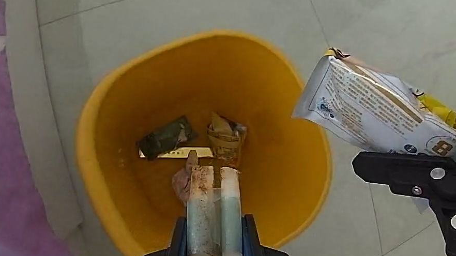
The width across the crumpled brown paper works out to 5.2cm.
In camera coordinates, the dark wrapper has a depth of 47.1cm.
